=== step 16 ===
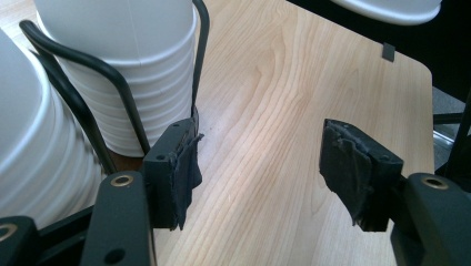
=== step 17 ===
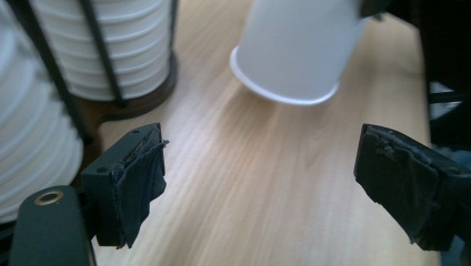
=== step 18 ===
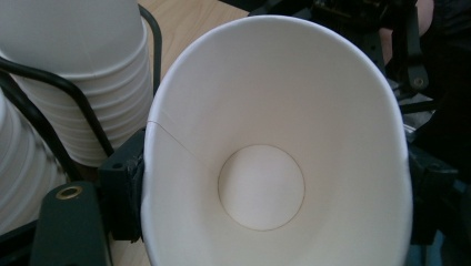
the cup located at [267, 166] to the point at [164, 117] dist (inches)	3.4
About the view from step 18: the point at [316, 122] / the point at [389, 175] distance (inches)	1.5
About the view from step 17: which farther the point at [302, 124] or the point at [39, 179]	point at [302, 124]
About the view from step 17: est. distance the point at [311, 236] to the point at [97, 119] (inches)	7.2
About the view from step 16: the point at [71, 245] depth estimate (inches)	2.4
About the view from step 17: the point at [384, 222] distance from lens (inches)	8.0
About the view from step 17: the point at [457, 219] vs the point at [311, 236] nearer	point at [457, 219]
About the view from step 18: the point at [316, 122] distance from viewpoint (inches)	4.2
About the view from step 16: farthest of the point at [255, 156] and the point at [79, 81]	point at [255, 156]
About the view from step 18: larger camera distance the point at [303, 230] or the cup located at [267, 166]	cup located at [267, 166]
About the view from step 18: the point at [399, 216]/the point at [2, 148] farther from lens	point at [2, 148]
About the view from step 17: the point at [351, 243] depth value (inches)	7.4
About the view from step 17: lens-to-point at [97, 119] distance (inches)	7.0
